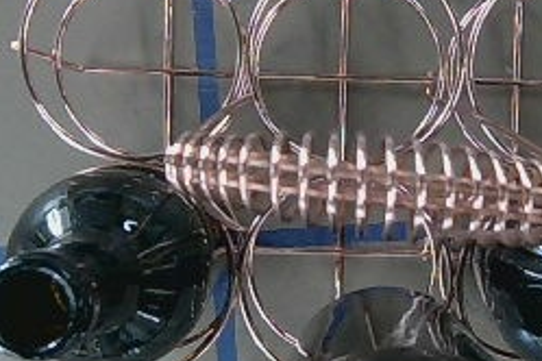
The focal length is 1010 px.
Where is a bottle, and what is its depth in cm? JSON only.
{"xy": [96, 290], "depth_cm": 27.4}
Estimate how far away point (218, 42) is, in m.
0.502
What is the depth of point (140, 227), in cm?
33.9
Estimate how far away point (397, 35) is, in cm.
50.4
